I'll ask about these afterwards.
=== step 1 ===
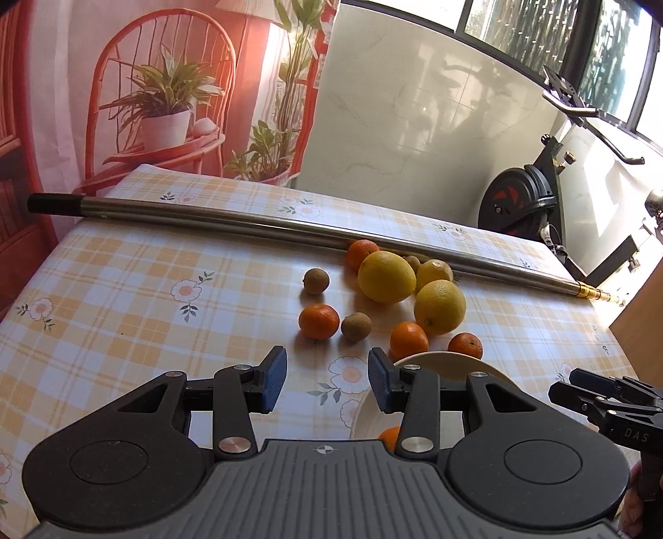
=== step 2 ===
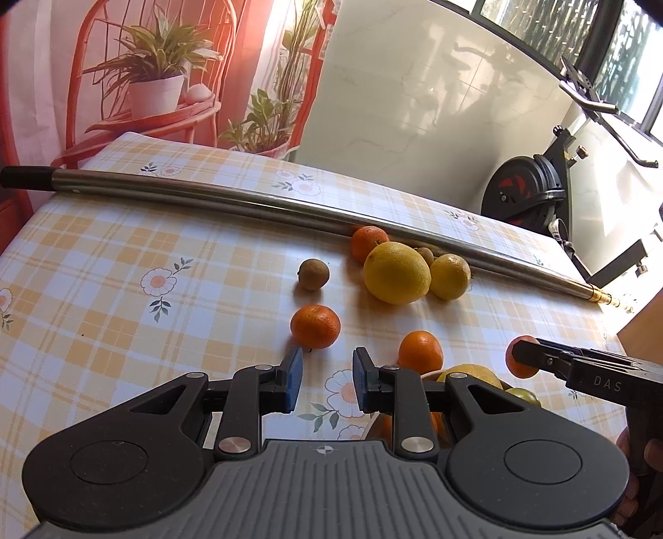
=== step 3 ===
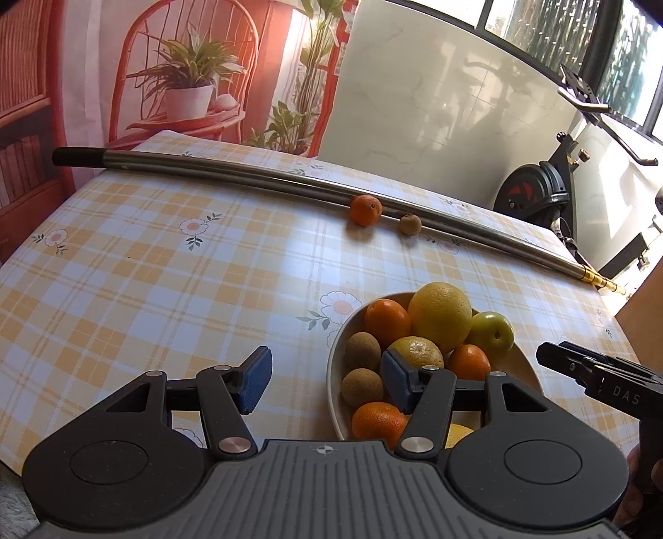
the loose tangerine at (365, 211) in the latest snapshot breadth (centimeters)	4
